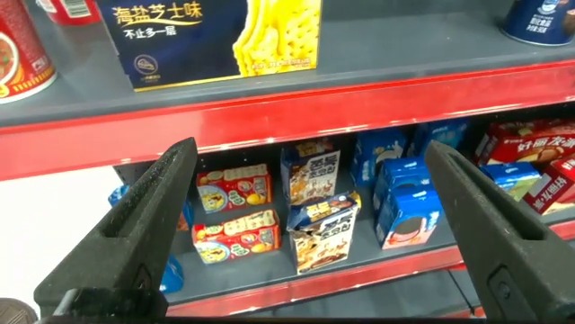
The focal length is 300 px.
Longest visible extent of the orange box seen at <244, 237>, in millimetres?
146 mm
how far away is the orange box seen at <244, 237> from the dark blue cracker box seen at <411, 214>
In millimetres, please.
290 mm
